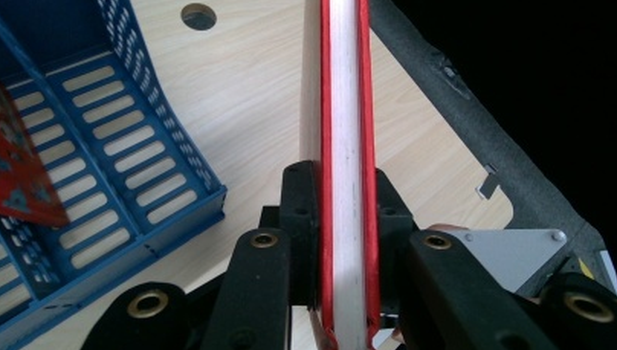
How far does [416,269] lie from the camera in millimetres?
71

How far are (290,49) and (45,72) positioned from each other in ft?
1.03

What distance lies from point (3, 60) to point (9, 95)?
0.129 ft

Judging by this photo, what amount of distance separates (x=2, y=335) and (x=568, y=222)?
5.270 feet

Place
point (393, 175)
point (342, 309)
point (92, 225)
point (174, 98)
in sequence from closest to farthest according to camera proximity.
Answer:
point (342, 309)
point (92, 225)
point (174, 98)
point (393, 175)

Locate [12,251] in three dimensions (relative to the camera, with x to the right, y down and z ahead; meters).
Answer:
(-0.231, 0.060, 0.254)

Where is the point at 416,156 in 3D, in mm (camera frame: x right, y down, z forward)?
(161, -28, 499)

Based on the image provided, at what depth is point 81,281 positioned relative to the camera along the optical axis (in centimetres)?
25.4

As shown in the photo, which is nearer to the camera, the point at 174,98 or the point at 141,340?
the point at 141,340

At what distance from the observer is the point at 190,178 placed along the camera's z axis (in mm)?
390

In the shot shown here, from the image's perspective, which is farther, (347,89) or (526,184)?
(526,184)

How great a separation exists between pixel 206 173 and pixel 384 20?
50.17 inches

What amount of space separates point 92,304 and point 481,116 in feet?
4.69

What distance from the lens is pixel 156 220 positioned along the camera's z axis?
369mm

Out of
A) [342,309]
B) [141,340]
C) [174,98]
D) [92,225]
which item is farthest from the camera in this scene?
[174,98]

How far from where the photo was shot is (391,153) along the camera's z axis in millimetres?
489

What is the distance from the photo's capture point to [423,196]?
0.48m

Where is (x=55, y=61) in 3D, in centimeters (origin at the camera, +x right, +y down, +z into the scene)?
(-29.9, -13.4, 38.3)

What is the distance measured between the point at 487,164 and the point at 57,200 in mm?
1342

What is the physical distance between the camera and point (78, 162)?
36.4 centimetres

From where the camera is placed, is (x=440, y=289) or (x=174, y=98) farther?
(x=174, y=98)

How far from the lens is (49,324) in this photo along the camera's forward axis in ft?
1.00

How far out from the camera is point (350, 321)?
7.6 cm
